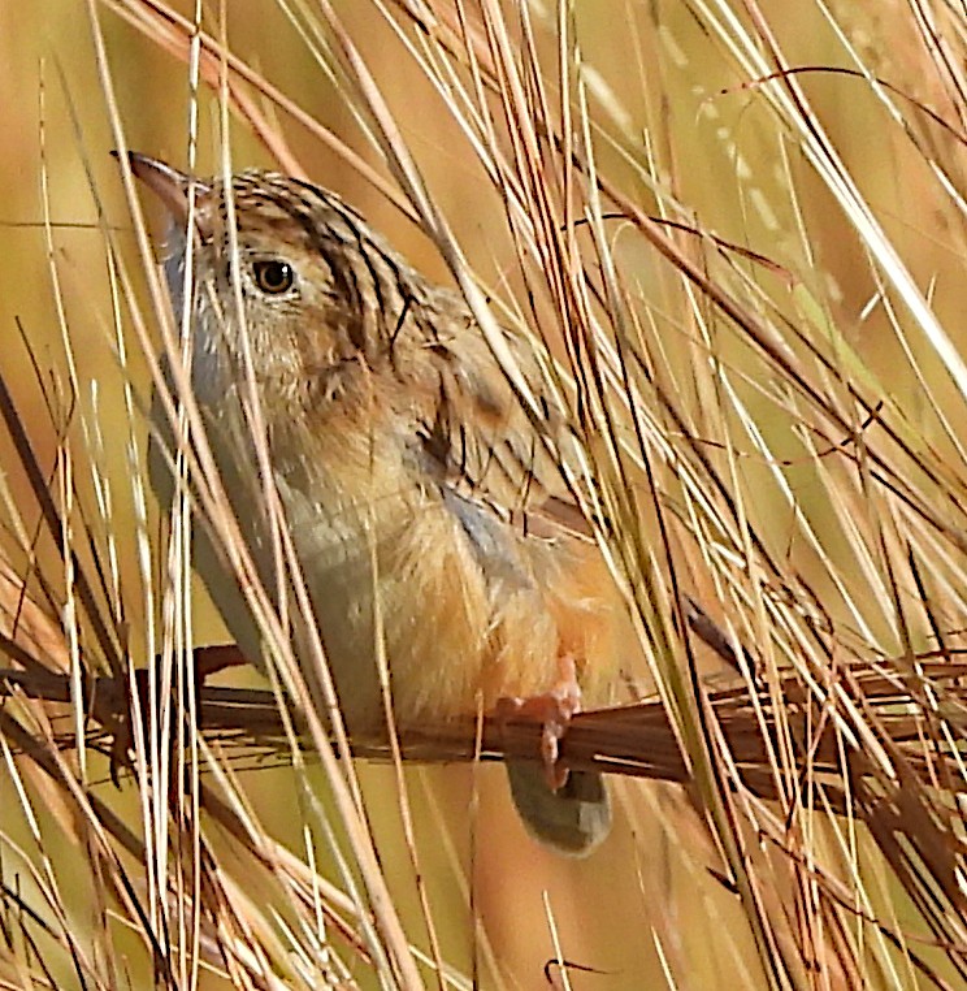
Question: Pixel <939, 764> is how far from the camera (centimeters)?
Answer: Around 23 centimeters.

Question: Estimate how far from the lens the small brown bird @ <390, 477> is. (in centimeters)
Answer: Around 28 centimeters.

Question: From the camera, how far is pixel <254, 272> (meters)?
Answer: Around 0.30 meters.

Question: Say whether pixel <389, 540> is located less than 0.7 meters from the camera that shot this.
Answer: Yes.

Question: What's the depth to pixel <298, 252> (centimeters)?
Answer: Around 30 centimeters.

